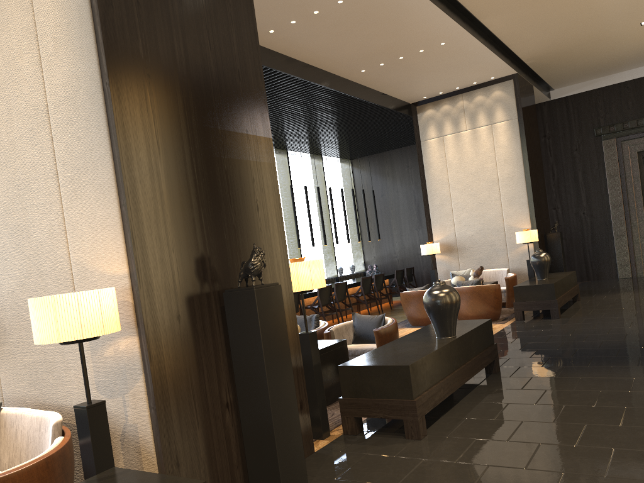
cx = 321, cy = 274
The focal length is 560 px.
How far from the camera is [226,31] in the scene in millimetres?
3490

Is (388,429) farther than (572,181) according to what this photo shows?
No

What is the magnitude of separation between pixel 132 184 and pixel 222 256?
70 centimetres

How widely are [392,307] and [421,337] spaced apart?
788 centimetres

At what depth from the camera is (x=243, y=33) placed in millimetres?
3622

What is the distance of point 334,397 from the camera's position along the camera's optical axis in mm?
5080

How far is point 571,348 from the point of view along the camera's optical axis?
5.96 meters

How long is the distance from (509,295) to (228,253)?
24.9ft

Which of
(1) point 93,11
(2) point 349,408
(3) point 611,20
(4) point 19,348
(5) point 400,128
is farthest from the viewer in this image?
(5) point 400,128

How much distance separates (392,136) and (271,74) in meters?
5.84

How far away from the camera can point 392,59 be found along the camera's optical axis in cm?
850

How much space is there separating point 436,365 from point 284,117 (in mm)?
7101

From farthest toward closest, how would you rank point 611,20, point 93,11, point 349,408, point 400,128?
point 400,128, point 611,20, point 349,408, point 93,11

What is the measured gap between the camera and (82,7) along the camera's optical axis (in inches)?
111

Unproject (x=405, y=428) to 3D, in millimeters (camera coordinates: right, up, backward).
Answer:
(574, -1062, -3837)

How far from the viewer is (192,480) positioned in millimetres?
2203

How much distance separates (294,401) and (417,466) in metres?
0.86

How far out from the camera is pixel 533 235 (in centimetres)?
988

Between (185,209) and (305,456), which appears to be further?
(305,456)

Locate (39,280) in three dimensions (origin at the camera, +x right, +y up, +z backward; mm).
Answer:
(-1658, -33, -3265)

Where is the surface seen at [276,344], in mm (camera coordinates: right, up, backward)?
(-257, -394, -3143)

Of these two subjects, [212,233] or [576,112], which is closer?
[212,233]

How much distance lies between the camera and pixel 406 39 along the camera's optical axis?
7.77m
